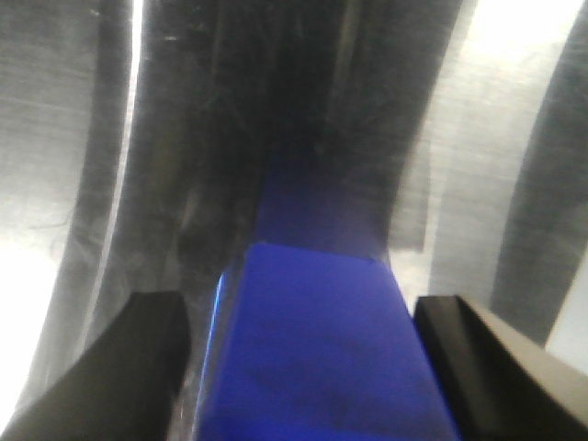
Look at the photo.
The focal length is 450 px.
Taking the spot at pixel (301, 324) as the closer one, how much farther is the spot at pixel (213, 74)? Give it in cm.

~3.2 cm.

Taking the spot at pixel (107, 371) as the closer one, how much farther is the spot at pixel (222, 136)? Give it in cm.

~5.7 cm.

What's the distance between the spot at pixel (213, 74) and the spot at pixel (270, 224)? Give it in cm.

~4.8 cm.

